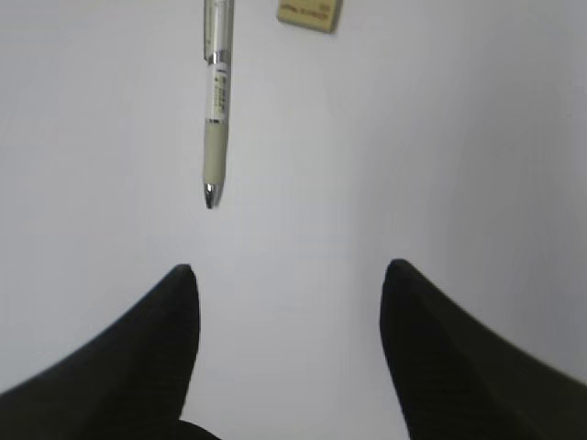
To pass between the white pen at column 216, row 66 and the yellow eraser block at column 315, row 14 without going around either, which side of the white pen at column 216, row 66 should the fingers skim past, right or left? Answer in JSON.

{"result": "right"}

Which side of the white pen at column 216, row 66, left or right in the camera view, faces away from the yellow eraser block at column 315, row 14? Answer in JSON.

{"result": "left"}

